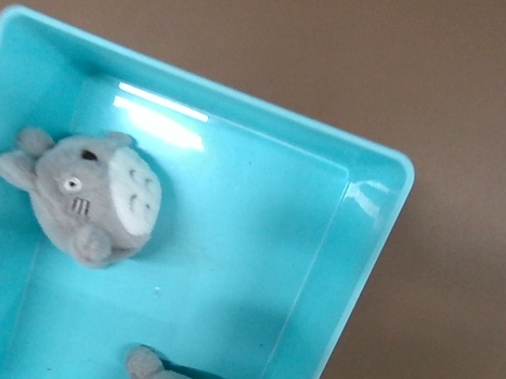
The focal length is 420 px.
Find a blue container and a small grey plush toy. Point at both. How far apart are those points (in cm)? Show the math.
Blue container: pixel (282, 205), depth: about 33.5 cm
Small grey plush toy: pixel (94, 194), depth: about 26.4 cm
Difference across the image: about 12.8 cm
Depth difference = 33.5 - 26.4 = 7.1 cm
Distance = sqrt(difference across the image^2 + depth difference^2) = sqrt(12.8^2 + 7.1^2) = 14.6 cm
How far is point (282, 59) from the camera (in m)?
0.313
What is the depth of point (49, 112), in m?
0.297
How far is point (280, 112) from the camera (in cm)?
22.6
